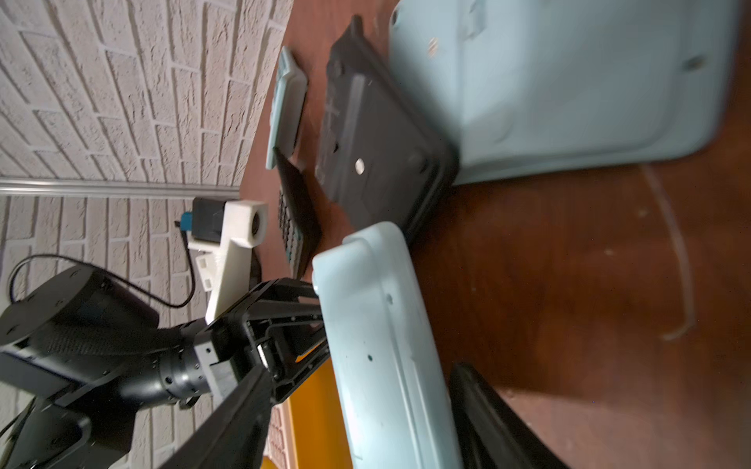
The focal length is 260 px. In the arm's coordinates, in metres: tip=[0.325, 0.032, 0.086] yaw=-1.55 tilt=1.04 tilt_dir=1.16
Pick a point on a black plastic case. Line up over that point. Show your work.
Black plastic case: pixel (387, 165)
Going straight down, the gripper lands at: (492, 326)
Error right in the picture ~ -0.043 m
Error up in the picture ~ 0.079 m
Picture right, in the arm's axes = (cos(yaw), sin(yaw)) = (cos(-1.55), sin(-1.55)) = (0.021, -1.000)
Picture up, in the arm's axes = (-sin(yaw), cos(yaw)) = (1.000, 0.021)
Move = error right * picture right + error up * picture up = -0.043 * (0.021, -1.000) + 0.079 * (1.000, 0.021) = (0.078, 0.045) m
New position = tip + move = (0.325, 0.032) + (0.078, 0.045) = (0.403, 0.077) m
Distance to move = sqrt(0.078**2 + 0.045**2) = 0.090 m
Lined up before the move (within 0.02 m)? 0.090 >= 0.02, so no
